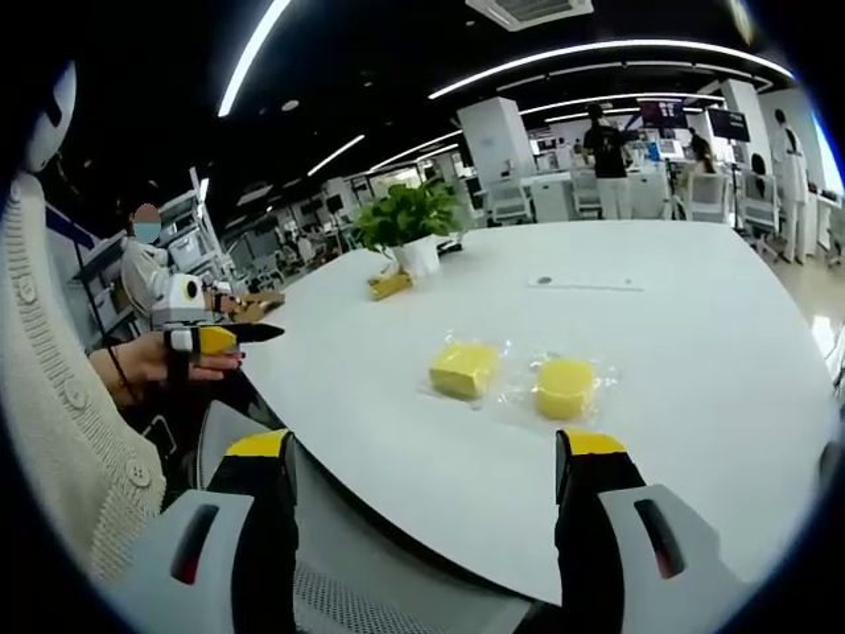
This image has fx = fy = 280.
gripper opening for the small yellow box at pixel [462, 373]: 9 centimetres
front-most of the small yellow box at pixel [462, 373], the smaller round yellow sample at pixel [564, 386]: the smaller round yellow sample
